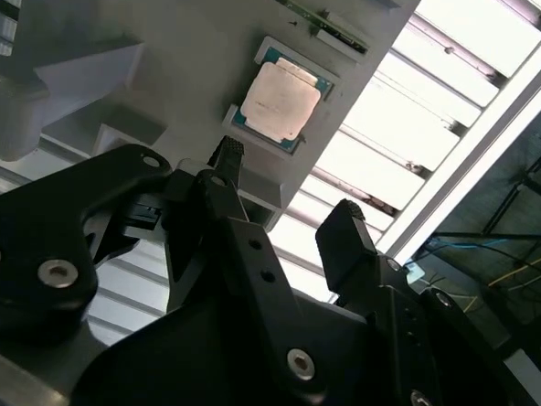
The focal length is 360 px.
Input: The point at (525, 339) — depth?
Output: About 1164 millimetres
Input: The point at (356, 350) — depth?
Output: About 83 millimetres
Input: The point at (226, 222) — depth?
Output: About 94 millimetres
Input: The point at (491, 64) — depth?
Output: About 249 millimetres
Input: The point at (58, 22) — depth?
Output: About 227 millimetres
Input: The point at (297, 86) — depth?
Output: About 232 millimetres
